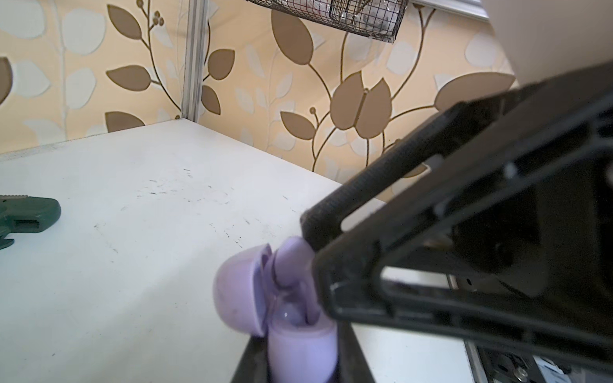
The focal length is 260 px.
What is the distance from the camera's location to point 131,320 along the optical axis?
0.25 m

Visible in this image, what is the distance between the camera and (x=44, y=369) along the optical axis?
200mm

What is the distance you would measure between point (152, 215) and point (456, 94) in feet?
2.07

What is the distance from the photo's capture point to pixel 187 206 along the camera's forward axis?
409 mm

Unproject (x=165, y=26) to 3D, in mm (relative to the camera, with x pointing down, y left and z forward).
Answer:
(-369, 336, 612)

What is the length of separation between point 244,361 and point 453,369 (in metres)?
0.33

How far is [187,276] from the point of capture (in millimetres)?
305

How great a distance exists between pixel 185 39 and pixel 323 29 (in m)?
0.37

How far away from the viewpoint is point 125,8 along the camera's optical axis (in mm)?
511

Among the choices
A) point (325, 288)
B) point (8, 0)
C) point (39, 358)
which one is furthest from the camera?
point (8, 0)

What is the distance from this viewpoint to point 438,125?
97mm

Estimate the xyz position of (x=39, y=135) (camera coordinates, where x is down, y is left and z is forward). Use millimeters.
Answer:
(-93, 469, 452)

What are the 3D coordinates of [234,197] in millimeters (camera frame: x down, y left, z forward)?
(10, 130, 469)

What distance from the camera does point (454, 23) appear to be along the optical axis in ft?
1.76

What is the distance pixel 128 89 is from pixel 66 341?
529 mm

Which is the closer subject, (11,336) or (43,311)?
(11,336)

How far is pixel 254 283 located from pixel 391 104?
0.63 metres

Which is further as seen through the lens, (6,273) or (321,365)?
(6,273)

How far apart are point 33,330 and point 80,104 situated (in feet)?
1.44

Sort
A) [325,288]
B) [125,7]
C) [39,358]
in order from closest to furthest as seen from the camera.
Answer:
[325,288], [39,358], [125,7]

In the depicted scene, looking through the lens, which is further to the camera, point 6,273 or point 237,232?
point 237,232

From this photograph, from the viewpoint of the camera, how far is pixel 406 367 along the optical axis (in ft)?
0.95

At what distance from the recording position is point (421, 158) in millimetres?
96
